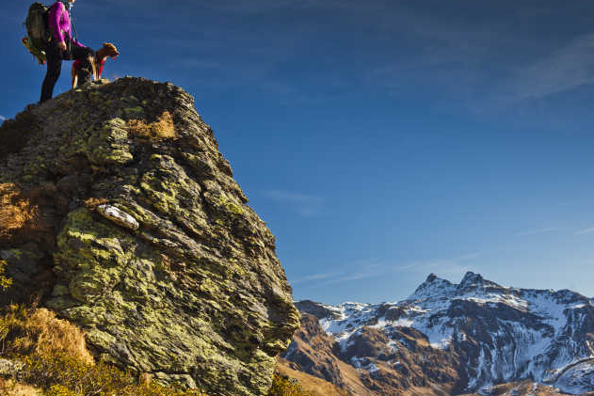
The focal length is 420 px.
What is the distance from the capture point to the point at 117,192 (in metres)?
16.5

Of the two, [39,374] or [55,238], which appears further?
[55,238]

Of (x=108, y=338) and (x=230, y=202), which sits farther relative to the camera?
(x=230, y=202)

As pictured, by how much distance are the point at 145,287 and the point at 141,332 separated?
5.09ft

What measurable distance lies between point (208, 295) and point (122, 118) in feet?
29.2

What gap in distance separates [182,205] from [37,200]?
206 inches

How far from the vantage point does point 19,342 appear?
11906 mm

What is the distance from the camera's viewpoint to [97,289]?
14371 millimetres

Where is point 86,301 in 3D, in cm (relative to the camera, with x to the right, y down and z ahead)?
(-690, 336, 1414)

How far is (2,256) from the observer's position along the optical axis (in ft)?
47.3

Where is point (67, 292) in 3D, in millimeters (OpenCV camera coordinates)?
(-7525, 3055, 14179)

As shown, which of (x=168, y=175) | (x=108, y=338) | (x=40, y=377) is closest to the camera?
(x=40, y=377)

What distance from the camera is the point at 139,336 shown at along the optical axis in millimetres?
14773

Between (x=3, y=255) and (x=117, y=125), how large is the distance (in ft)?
22.1

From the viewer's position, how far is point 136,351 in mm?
14472

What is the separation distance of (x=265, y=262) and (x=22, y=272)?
31.7 feet

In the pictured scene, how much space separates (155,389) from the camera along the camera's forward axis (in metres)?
13.3

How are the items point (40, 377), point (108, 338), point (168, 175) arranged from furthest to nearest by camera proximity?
1. point (168, 175)
2. point (108, 338)
3. point (40, 377)

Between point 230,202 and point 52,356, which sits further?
point 230,202

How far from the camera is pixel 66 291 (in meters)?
14.2

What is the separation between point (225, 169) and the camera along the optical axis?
21.9 meters

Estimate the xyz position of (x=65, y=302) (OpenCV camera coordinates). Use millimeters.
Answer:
(-7460, 3336, 13963)

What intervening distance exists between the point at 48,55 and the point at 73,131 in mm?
3630
